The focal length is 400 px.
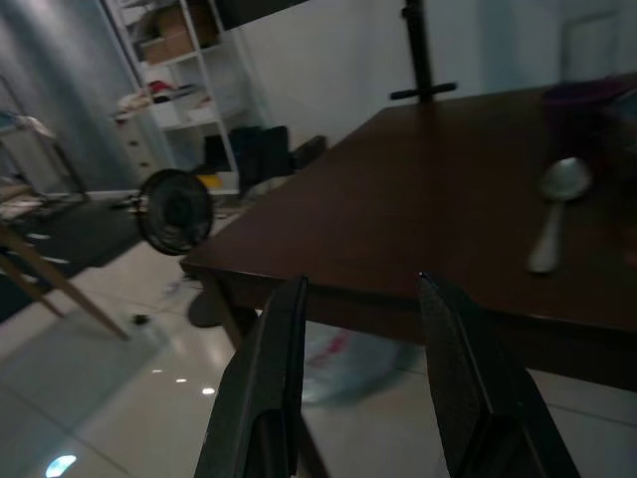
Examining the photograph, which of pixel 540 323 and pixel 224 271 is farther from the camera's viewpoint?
pixel 224 271

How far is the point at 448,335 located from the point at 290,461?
4.0cm

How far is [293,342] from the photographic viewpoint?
78mm

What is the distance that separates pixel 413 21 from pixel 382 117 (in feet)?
2.486

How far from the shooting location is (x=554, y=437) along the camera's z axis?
0.064 meters

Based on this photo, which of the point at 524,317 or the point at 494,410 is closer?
the point at 494,410

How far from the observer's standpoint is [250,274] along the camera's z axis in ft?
1.424

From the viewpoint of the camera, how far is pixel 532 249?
13.34 inches

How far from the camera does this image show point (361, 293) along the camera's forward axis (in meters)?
0.354

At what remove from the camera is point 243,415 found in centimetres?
6.5

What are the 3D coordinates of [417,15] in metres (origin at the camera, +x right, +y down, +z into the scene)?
(0.356, -0.786, 1.444)

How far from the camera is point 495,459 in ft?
0.226

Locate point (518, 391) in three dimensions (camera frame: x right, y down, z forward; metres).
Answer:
(0.034, 0.026, 0.069)

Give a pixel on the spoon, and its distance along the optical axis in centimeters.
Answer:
(552, 213), 37.7 centimeters

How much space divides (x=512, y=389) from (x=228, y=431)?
4.8 cm

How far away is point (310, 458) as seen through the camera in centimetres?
70.5

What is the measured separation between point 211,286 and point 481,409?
467mm

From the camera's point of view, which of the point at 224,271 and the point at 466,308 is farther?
the point at 224,271
